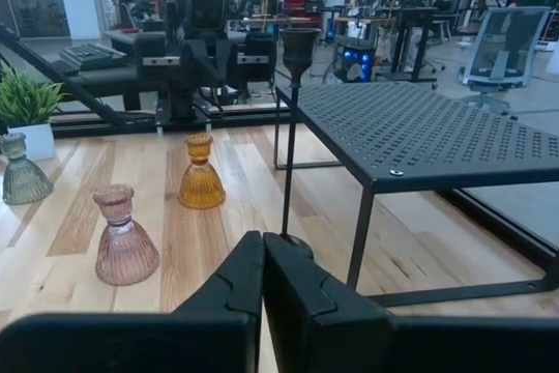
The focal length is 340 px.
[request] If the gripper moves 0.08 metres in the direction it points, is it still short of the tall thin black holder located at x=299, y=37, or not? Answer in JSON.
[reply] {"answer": true}
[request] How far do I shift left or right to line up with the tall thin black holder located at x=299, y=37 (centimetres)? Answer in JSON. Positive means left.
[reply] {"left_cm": -4.1}
